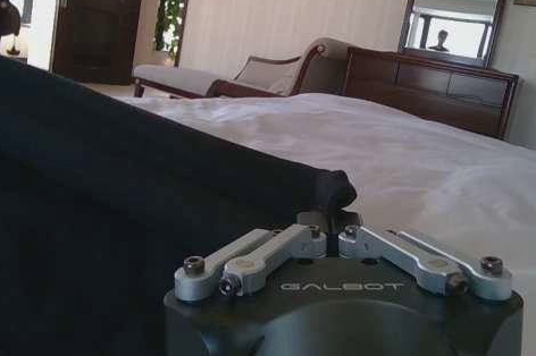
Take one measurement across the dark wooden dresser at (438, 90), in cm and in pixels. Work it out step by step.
True size ≈ 111.4 cm
Opposite edges: (347, 70), (510, 107)
Size in the image = √((510 − 347)² + (107 − 70)²) = 167 px
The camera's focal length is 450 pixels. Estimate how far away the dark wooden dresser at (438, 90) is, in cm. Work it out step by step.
Depth = focal length × true size ÷ size in the image = 450 × 111.4 ÷ 167 = 300.2 cm
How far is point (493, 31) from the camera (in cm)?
314.8
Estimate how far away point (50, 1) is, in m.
4.492
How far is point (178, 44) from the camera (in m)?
4.743
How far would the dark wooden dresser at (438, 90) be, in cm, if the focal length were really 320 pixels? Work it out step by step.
Depth = focal length × true size ÷ size in the image = 320 × 111.4 ÷ 167 = 213.5 cm
